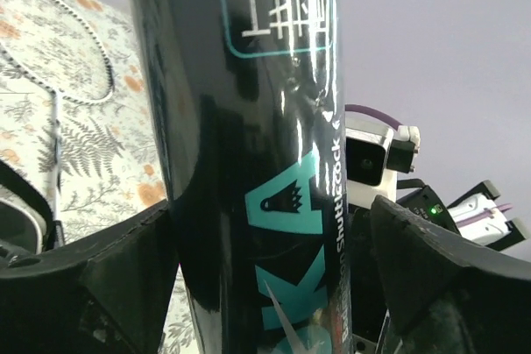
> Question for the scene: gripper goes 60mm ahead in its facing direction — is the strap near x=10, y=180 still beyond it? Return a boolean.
true
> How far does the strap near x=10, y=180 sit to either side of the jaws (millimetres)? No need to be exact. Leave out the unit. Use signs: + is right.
-274
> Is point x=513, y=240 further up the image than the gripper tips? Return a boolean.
false
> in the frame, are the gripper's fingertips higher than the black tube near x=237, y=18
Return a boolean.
false
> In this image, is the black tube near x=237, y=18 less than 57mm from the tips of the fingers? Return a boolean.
false
